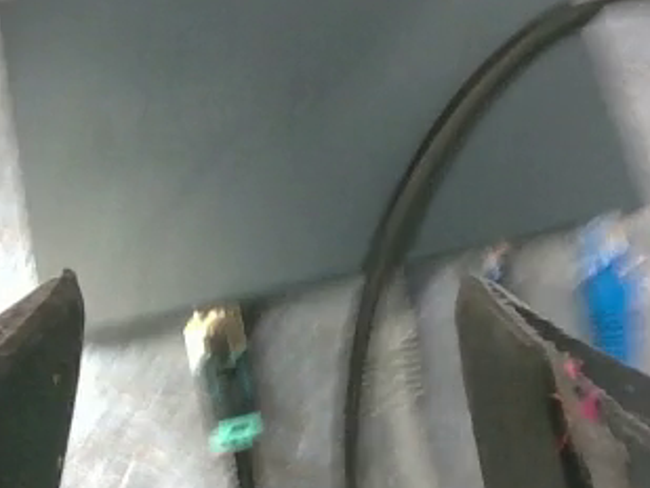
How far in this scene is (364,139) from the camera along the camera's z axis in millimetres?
213

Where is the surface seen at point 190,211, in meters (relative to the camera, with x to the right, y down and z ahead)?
(-0.034, -0.008, 0.208)

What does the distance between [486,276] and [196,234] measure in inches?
3.24

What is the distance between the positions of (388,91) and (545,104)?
0.04 m

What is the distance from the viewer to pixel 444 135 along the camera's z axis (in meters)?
0.21

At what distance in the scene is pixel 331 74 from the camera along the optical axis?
0.21 metres

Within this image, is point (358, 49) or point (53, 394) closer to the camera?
point (53, 394)

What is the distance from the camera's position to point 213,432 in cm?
22.4

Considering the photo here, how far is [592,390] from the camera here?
95mm

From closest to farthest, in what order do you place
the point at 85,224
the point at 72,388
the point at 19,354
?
1. the point at 19,354
2. the point at 72,388
3. the point at 85,224

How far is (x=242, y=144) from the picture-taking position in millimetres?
211

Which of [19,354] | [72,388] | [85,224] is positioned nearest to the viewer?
[19,354]

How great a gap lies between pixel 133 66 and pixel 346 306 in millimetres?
87

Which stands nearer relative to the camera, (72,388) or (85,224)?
(72,388)

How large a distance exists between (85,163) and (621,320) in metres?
0.15

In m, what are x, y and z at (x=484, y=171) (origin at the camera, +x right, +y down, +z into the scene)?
(0.041, -0.019, 0.212)

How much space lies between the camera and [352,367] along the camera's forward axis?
0.21 metres

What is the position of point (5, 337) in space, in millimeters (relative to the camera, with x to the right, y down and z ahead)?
(-44, 13, 111)

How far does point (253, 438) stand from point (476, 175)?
0.296ft

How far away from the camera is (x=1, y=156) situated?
23.4cm

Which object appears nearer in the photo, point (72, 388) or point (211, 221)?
point (72, 388)

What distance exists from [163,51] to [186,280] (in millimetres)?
62

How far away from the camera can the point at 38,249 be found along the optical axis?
8.07 inches
